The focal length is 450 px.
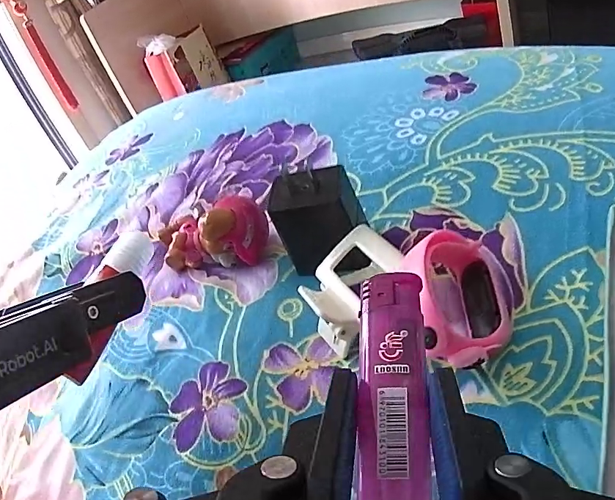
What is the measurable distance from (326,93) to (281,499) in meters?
0.371

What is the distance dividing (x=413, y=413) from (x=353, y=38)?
5.717 ft

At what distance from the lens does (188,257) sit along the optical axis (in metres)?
0.275

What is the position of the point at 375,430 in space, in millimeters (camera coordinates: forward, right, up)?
(110, 17, -47)

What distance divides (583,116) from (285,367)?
0.241 metres

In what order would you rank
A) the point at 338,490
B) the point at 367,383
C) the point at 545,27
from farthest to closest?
the point at 545,27 > the point at 367,383 > the point at 338,490

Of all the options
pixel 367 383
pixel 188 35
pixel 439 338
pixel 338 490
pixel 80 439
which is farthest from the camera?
pixel 188 35

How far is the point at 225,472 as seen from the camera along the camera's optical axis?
0.176 metres

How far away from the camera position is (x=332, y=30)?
1620 mm

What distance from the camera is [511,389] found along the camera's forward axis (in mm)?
157

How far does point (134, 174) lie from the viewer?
43.6cm

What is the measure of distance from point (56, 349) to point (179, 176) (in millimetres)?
299

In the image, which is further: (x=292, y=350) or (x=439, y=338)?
(x=292, y=350)

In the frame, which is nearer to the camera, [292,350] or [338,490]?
[338,490]

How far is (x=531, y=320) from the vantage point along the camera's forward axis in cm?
17.5

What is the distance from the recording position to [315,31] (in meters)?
1.651

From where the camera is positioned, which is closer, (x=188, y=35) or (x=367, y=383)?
(x=367, y=383)

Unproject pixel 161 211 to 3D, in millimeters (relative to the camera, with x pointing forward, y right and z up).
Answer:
(354, -120, 32)

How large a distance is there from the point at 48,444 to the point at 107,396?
0.057m

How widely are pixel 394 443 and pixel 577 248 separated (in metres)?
0.143

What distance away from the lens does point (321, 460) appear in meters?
0.083

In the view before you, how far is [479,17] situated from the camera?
1.164 m

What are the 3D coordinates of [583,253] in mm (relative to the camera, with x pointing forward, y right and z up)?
(185, 130, -1)
